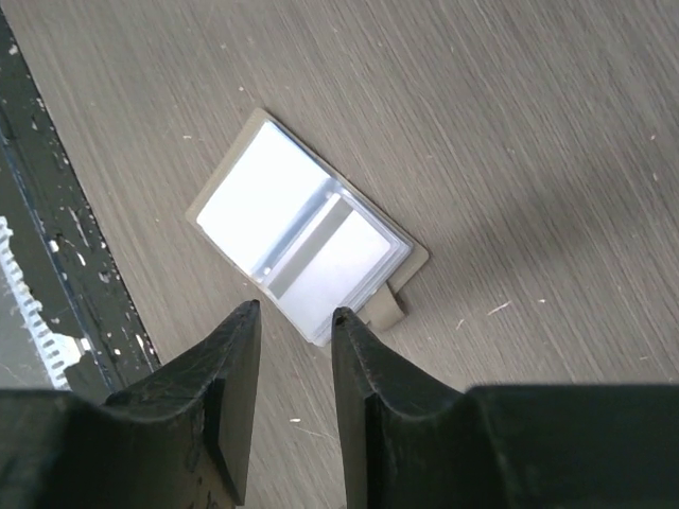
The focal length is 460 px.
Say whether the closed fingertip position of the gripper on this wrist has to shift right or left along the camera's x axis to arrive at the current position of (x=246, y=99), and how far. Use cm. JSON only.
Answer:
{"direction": "left", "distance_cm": 5.3}

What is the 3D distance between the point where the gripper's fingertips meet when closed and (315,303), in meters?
0.168

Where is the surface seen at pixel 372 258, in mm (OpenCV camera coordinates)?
(21, 2, 300)

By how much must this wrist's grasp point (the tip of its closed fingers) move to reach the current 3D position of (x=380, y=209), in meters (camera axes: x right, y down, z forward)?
(0.041, -0.050, 0.161)

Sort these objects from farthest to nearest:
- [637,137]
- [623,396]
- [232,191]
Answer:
1. [232,191]
2. [637,137]
3. [623,396]

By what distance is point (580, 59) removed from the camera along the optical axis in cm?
27.1

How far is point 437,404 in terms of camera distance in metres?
0.075

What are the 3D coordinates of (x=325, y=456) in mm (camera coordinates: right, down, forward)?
(-11, 153, 344)

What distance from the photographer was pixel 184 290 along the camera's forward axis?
0.364 metres

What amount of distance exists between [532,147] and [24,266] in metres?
0.434

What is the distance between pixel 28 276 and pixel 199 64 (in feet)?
0.846

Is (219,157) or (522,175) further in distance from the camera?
(219,157)

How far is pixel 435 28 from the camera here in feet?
0.953

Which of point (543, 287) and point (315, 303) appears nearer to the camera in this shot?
point (543, 287)

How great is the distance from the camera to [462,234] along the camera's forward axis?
0.299 metres

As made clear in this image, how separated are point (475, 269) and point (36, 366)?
408 mm

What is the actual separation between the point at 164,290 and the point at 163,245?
3.7 centimetres

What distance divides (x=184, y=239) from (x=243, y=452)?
0.914ft

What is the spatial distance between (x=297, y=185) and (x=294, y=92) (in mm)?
66

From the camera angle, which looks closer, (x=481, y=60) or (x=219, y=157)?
(x=481, y=60)

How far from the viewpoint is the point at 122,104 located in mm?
362

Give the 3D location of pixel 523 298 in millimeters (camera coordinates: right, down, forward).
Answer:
(113, 27, 293)

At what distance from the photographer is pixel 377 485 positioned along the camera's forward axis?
0.063 metres

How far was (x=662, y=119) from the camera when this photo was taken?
10.38 inches

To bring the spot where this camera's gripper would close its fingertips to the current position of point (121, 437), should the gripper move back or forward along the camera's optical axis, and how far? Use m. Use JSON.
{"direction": "back", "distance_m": 0.106}

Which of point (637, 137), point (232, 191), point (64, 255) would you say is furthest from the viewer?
point (64, 255)

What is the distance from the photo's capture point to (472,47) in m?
0.286
